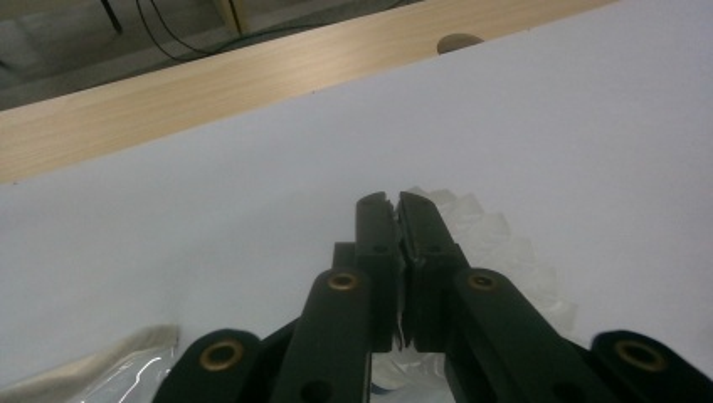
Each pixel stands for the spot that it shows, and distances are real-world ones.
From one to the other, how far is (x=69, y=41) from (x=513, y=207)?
177.5 centimetres

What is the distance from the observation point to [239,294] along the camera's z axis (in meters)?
0.196

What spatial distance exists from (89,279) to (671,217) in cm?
34.4

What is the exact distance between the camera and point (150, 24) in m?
1.435

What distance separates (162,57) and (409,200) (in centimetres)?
152.5

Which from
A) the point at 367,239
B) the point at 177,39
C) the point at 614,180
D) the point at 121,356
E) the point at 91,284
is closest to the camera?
the point at 367,239

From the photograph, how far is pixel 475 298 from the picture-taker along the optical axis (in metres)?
0.068

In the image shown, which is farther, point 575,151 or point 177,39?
point 177,39

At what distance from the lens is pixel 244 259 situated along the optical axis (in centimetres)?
20.7

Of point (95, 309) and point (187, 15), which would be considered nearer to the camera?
point (95, 309)

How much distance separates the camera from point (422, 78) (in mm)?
287

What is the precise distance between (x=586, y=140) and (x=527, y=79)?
2.65 inches

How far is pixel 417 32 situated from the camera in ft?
1.157

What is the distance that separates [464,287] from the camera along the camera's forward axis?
7.1 cm

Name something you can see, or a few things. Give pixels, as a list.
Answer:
- white shuttlecock (495, 252)

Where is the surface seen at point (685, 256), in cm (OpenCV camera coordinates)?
(19.0, 3.1, 21.0)

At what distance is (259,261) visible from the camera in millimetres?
207

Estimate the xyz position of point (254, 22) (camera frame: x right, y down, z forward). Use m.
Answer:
(-0.404, -0.710, 1.436)
